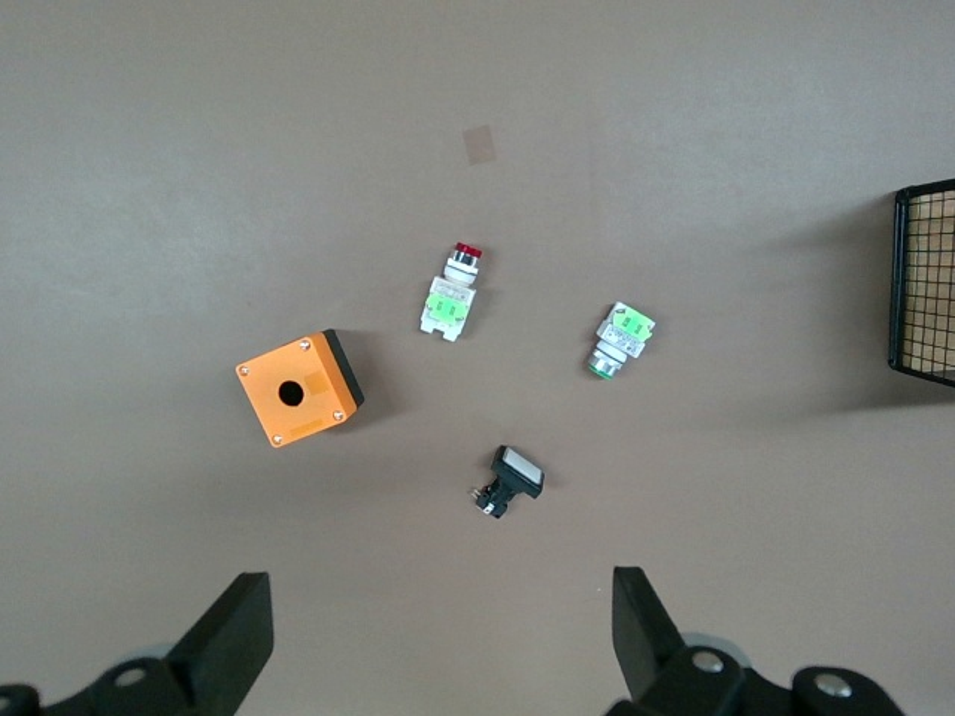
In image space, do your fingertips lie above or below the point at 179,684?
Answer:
Above.
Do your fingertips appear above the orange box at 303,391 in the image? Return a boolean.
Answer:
False.
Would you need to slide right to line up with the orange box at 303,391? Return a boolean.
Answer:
False
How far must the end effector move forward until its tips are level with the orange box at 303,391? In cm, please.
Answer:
~32.8 centimeters.
